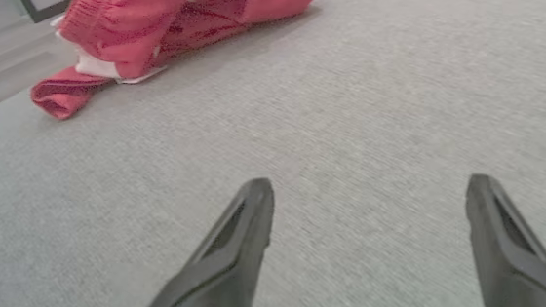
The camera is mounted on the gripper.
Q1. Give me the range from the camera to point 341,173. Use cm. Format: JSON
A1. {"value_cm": 22}

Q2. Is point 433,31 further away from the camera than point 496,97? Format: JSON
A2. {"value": true}

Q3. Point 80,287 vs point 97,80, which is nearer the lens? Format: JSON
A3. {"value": "point 80,287"}

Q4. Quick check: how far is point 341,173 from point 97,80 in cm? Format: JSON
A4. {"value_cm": 24}

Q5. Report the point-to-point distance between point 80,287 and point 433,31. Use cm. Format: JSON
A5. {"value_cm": 25}

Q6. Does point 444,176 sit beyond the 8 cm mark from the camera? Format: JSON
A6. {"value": true}

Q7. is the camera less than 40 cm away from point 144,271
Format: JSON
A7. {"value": true}

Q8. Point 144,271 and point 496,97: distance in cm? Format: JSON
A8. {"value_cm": 18}

